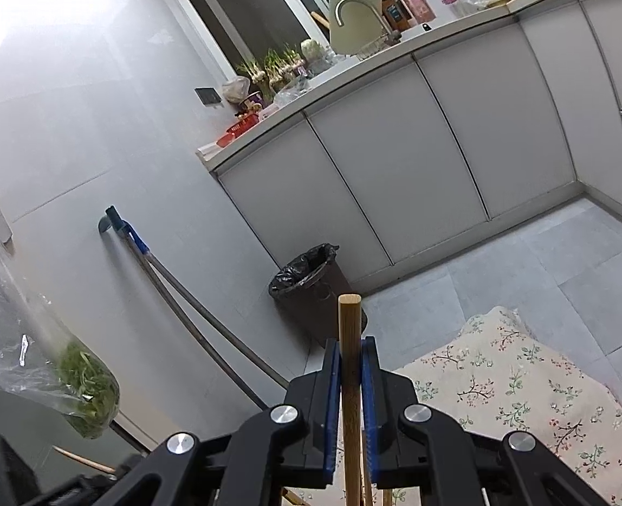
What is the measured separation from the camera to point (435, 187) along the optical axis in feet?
3.547

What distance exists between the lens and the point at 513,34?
771 millimetres

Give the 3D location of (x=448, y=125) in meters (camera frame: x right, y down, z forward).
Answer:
(0.441, -0.425, 0.972)

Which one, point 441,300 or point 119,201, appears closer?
point 119,201

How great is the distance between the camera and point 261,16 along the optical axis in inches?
58.75

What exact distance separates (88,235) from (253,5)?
158.3cm

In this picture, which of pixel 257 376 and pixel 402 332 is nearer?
pixel 257 376

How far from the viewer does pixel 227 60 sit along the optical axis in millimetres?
1611

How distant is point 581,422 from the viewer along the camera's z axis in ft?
0.842

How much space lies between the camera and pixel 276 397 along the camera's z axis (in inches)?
37.36

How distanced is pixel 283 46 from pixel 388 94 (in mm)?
918

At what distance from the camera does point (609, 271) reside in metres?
0.654

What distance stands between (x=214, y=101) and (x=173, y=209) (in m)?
0.769

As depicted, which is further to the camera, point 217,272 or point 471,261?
point 471,261

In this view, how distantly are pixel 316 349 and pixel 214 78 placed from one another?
1452 millimetres

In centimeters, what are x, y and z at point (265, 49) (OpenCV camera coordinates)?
(-27.7, -110.6, 156.7)

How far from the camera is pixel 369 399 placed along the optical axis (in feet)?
0.281

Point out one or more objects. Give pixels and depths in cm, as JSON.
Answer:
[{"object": "dark bin", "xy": [312, 283], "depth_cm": 103.8}, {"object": "floral cloth", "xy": [530, 396], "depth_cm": 33.4}, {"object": "mop", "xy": [168, 278], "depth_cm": 72.5}]
